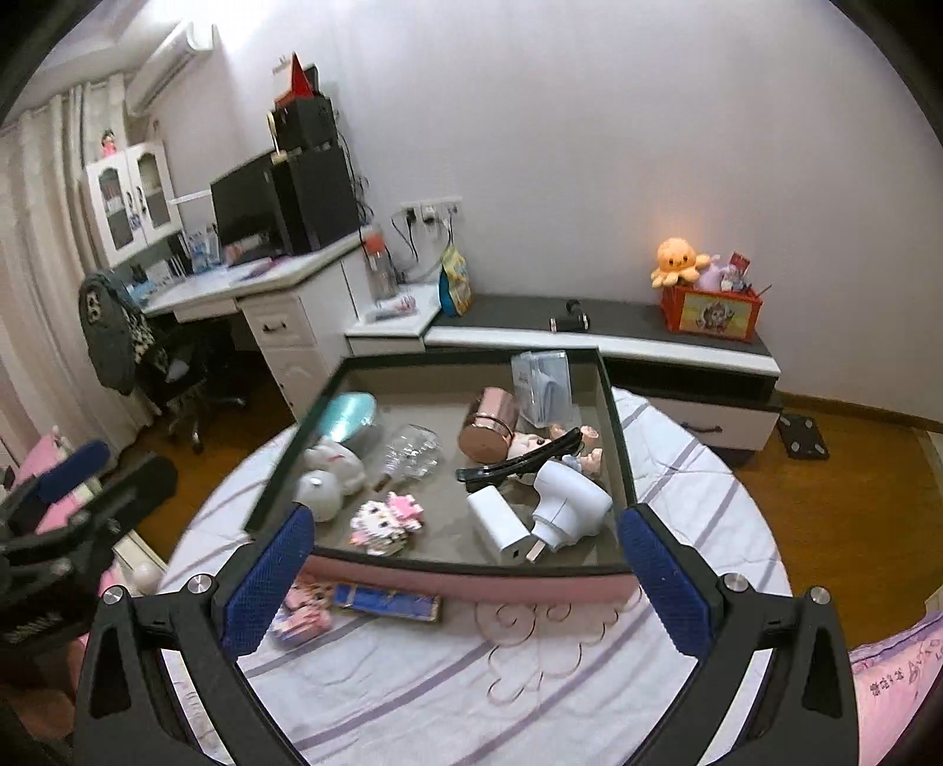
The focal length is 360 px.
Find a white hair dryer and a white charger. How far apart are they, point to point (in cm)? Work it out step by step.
White hair dryer: at (569, 501), depth ≈ 22.9 cm
White charger: at (501, 525), depth ≈ 23.0 cm
Difference across the image ≈ 4.8 cm
Depth difference = 23.0 − 22.9 = 0.1 cm
Straight-line distance = √(difference across the image² + depth difference²) = √(4.8² + 0.1²) = 4.8 cm
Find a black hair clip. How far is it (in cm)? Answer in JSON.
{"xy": [519, 460], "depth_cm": 25.7}
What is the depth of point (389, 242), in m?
1.366
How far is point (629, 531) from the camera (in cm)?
10.0
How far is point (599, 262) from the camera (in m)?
1.182
